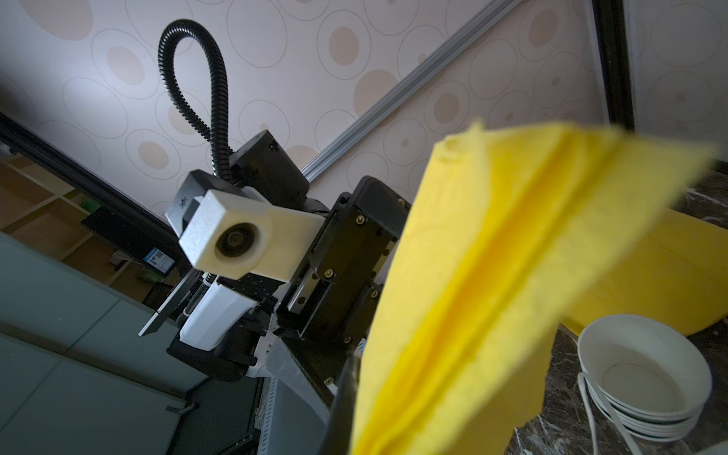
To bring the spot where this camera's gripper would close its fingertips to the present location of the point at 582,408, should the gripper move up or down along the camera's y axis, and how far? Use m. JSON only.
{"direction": "down", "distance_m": 0.210}

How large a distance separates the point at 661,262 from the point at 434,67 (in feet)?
1.563

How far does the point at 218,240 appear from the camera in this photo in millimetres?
118

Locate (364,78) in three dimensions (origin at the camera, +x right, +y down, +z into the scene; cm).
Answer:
(0.3, -28.0, 51.7)

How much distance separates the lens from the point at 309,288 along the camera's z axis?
17.2cm

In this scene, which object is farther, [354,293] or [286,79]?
[286,79]

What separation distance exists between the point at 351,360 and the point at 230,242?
0.078 m

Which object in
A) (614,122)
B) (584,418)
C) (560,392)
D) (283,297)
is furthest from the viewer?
(614,122)

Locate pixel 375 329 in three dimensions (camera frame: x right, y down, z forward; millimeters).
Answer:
(4, 28, 75)

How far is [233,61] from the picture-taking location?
1.578 ft

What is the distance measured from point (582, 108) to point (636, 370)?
0.551 m

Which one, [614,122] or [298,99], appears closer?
[298,99]

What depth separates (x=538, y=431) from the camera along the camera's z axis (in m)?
0.400

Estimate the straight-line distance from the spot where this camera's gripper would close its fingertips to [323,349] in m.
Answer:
0.084

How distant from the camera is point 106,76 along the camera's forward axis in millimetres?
475

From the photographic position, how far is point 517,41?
52.0 centimetres

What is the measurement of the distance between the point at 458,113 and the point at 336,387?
23.27 inches

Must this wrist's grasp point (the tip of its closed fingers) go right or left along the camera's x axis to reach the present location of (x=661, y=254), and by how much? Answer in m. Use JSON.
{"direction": "right", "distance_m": 0.457}

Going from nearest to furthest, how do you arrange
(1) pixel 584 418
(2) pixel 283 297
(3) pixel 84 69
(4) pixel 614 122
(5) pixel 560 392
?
1. (2) pixel 283 297
2. (1) pixel 584 418
3. (5) pixel 560 392
4. (3) pixel 84 69
5. (4) pixel 614 122

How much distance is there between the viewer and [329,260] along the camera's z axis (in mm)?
163

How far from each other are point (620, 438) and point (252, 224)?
53.6cm

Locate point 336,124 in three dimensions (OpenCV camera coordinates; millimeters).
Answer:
(-57, -208, 556)

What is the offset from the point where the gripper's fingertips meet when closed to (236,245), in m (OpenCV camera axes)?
(-0.063, -0.042, 0.031)

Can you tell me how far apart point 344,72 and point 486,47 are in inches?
11.52

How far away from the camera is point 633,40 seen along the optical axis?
0.501 m

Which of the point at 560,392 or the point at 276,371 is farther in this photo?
the point at 560,392

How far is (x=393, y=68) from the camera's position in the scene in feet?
1.689
